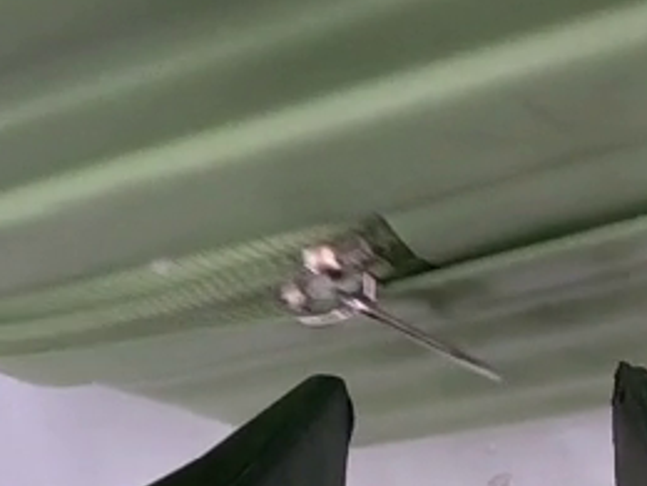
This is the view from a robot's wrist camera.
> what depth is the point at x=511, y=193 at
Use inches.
Looks like 4.3 in.
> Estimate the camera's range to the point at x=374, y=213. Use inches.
Estimated at 4.5 in.
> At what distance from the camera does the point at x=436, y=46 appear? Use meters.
Approximately 0.092 m.
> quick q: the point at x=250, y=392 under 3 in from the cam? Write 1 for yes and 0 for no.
0
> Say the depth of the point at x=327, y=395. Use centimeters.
About 13.5 cm from the camera.
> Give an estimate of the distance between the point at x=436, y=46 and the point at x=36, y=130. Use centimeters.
Roughly 4.5 cm in a straight line.
